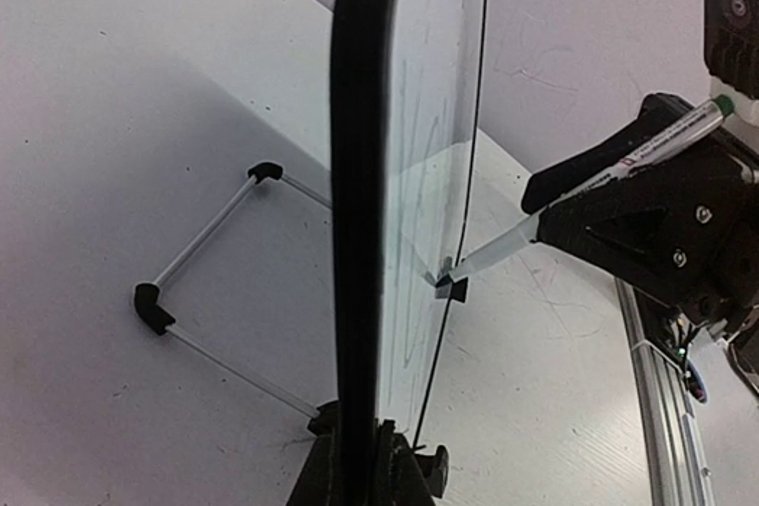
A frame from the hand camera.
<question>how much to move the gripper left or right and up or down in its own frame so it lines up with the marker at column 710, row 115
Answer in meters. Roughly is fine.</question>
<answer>0.13m right, 0.05m up</answer>
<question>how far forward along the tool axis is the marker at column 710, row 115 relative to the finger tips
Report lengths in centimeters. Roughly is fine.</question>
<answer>9cm</answer>
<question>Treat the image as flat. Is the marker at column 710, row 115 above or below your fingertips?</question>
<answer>above</answer>
